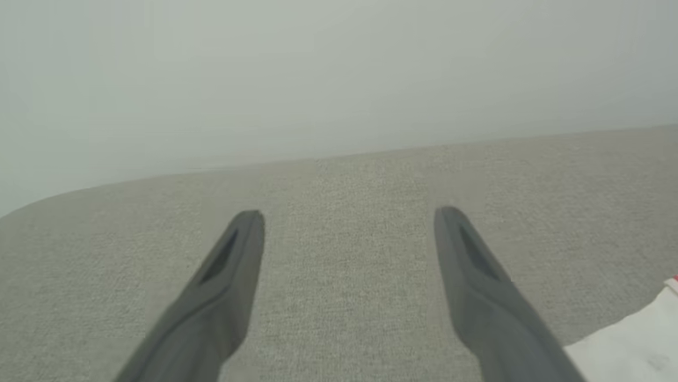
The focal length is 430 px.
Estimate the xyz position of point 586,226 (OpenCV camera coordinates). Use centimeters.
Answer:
(16.5, 2.4, 27.5)

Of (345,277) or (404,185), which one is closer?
(345,277)

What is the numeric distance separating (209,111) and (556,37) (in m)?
0.466

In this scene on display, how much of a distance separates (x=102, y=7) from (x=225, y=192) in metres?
0.319

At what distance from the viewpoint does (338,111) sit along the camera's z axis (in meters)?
0.590

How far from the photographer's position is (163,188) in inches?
16.99

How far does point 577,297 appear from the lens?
0.227 metres

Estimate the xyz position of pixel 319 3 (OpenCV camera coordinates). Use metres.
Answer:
(-0.023, -0.228, 0.522)

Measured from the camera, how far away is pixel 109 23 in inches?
21.34

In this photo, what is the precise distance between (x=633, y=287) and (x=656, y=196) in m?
0.105

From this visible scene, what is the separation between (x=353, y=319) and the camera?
0.783 feet

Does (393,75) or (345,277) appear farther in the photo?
(393,75)

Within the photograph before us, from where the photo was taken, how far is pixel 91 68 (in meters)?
0.572

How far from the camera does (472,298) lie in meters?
0.079

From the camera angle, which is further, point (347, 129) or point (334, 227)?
point (347, 129)

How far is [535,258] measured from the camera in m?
0.257

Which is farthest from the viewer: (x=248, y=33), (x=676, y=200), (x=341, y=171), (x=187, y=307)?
(x=248, y=33)

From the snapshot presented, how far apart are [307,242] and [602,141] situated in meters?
0.295

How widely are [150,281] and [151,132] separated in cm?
37.5

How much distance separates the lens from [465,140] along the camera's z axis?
0.602m

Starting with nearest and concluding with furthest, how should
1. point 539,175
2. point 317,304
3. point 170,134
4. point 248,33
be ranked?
point 317,304 < point 539,175 < point 248,33 < point 170,134

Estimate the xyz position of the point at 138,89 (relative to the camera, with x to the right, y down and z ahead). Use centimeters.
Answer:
(-26.5, -13.5, 58.6)

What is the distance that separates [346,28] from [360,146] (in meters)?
0.161
